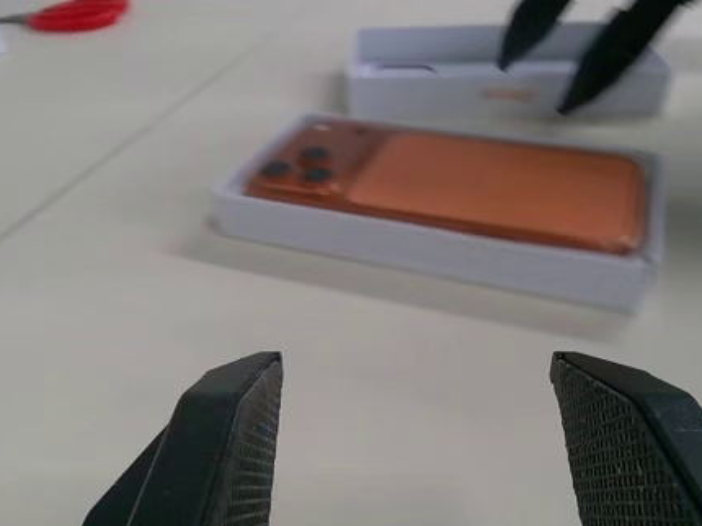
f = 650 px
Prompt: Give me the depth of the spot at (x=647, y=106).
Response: 36 cm

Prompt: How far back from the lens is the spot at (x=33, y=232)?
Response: 28 cm

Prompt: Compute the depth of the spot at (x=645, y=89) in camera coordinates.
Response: 35 cm

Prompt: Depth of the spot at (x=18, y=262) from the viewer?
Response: 27 cm

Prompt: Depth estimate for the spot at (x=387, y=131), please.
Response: 30 cm

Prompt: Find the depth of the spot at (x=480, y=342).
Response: 21 cm

